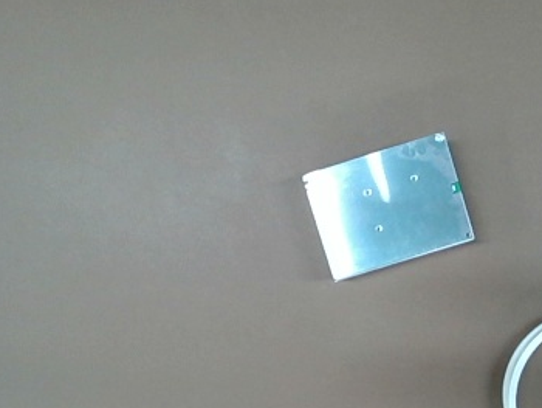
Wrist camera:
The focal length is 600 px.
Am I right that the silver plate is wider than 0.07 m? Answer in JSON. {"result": true}
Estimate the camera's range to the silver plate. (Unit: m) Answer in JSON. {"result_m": 0.528}
